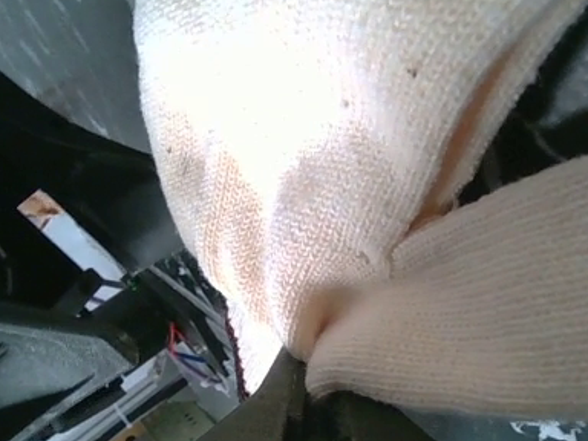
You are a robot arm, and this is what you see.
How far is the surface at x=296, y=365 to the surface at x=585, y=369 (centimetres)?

5.8

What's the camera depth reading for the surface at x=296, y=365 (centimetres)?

11.9

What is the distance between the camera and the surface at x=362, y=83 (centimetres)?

9.8

